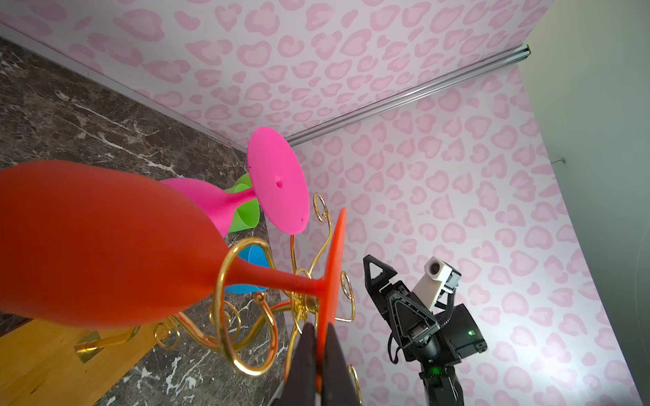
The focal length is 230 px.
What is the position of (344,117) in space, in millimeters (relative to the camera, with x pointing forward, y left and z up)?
(842, -68, 291)

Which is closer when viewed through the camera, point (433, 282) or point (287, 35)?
point (433, 282)

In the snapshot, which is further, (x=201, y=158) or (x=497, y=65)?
(x=497, y=65)

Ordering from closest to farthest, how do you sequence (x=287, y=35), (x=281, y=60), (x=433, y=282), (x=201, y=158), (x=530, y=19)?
(x=433, y=282), (x=287, y=35), (x=281, y=60), (x=201, y=158), (x=530, y=19)

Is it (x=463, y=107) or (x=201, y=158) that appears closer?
(x=201, y=158)

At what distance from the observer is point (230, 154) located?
2.398 feet

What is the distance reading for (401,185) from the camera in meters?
0.823

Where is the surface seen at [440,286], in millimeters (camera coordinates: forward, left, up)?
(407, -199, -136)

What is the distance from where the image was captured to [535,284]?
2.382 feet

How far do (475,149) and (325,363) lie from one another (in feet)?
2.893

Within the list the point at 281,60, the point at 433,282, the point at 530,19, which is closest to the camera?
the point at 433,282

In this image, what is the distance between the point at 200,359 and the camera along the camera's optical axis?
0.446m

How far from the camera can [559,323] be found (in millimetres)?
705

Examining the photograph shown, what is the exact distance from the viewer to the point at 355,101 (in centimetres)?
77.8

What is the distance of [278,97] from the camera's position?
64.1 centimetres

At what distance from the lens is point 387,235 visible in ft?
2.716

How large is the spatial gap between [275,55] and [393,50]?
30.7 cm

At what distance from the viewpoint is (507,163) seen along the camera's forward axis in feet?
2.476

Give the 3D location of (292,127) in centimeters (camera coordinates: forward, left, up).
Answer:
(82.0, 11.8, 25.3)

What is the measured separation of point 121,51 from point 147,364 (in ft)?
1.624

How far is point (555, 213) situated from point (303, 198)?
886 millimetres

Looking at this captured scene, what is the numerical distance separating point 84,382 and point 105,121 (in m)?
0.366

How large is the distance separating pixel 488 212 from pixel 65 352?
98.0cm
